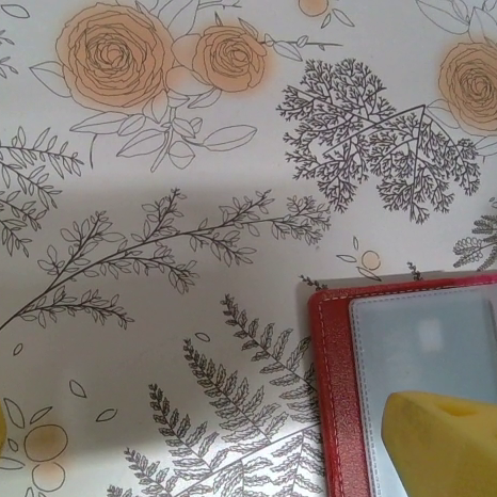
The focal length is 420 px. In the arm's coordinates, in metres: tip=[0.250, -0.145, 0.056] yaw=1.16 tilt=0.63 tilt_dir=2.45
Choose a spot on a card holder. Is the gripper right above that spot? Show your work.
Card holder: at (459, 341)
Going straight down, the gripper lands at: (182, 381)
Gap right in the picture ≈ 0.100 m
Gap up in the picture ≈ 0.011 m
Picture right, in the arm's axes = (cos(yaw), sin(yaw)) = (cos(1.16), sin(1.16)) = (0.399, 0.917)
Picture up, in the arm's axes = (-sin(yaw), cos(yaw)) = (-0.917, 0.399)
Move = gap right × picture right + gap up × picture up = 0.100 × (0.399, 0.917) + 0.011 × (-0.917, 0.399) = (0.030, 0.096) m
Goal = tip + move = (0.250, -0.145) + (0.030, 0.096) = (0.280, -0.049) m
Distance to move = √(0.030² + 0.096²) = 0.101 m
Lined up (within 0.02 m)? 0.101 ≥ 0.02, so no
